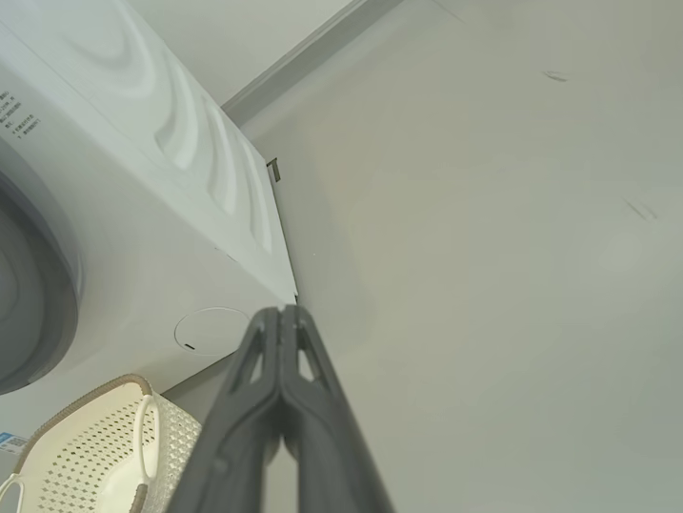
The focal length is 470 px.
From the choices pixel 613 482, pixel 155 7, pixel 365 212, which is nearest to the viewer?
pixel 613 482

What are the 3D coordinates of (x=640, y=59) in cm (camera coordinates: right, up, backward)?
(37.5, 24.8, -63.6)

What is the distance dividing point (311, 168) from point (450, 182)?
0.29 m

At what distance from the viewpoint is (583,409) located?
0.44 meters

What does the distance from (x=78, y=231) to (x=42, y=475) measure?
0.41 metres

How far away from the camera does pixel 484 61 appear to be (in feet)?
2.64

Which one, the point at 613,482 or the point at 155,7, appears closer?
the point at 613,482

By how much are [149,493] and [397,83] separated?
30.40 inches

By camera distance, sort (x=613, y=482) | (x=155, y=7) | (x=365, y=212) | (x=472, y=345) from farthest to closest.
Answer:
(x=155, y=7)
(x=365, y=212)
(x=472, y=345)
(x=613, y=482)

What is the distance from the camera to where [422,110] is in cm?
81.4

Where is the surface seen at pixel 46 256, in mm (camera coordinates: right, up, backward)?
(-285, 0, -430)

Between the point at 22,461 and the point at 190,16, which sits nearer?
the point at 22,461

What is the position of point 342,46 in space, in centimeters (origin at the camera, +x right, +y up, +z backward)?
(0.2, 48.4, -110.3)

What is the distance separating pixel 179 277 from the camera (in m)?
0.56

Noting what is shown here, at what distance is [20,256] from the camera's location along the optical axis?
426mm

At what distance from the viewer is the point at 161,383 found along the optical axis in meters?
0.69

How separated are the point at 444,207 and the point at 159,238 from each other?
37.8 cm

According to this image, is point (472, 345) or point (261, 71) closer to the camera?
point (472, 345)

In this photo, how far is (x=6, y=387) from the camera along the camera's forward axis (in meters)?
0.56

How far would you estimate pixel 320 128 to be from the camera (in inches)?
37.42

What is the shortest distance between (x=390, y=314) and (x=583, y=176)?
0.28 meters

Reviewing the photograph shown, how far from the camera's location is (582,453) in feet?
1.39

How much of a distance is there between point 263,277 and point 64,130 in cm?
28.7
